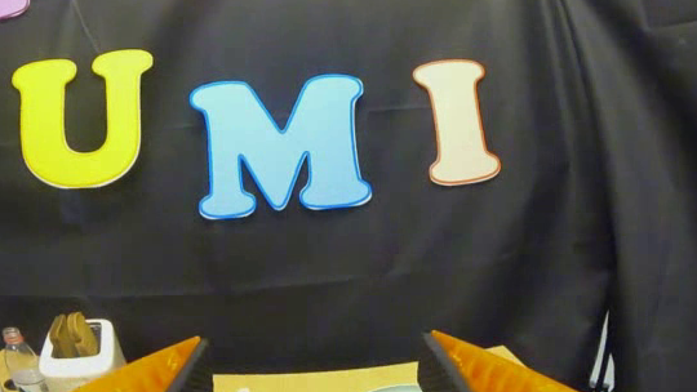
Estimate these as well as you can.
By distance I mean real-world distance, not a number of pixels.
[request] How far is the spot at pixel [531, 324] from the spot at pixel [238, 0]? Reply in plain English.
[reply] The spot at pixel [531, 324] and the spot at pixel [238, 0] are 1056 millimetres apart.
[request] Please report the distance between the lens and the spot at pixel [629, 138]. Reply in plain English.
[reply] From the viewpoint of this photo, the spot at pixel [629, 138] is 793 millimetres away.
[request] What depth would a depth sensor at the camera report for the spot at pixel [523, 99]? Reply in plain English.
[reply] The spot at pixel [523, 99] appears at a camera distance of 914 millimetres.
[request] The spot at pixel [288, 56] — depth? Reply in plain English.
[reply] Seen from the camera, the spot at pixel [288, 56] lies at a depth of 800 millimetres.
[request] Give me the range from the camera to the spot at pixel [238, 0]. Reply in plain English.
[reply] From the viewpoint of this photo, the spot at pixel [238, 0] is 775 millimetres away.
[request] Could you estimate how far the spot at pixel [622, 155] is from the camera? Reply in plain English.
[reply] In camera coordinates, the spot at pixel [622, 155] has a depth of 806 millimetres.
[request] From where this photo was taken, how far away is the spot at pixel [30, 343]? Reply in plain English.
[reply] The distance between the lens and the spot at pixel [30, 343] is 684 millimetres.
